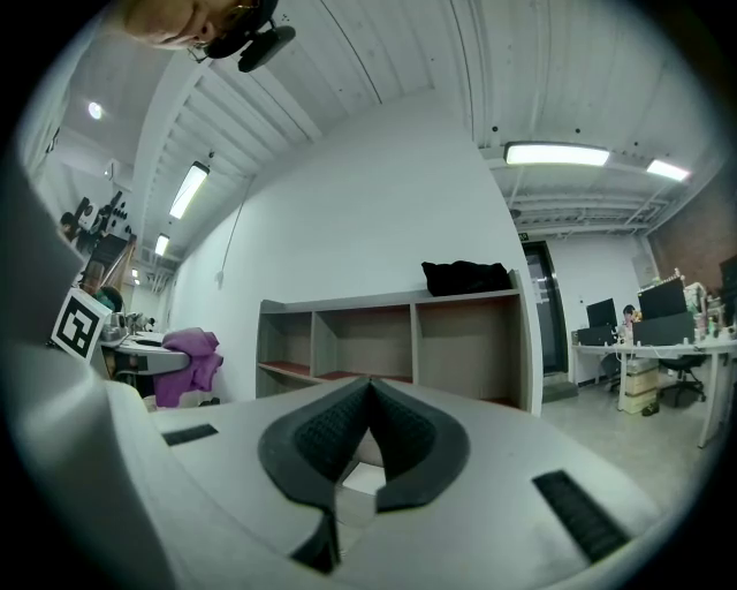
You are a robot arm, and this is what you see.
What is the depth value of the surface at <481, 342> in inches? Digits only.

17.0

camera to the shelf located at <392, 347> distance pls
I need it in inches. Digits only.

21.2

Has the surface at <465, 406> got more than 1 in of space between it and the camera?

Yes

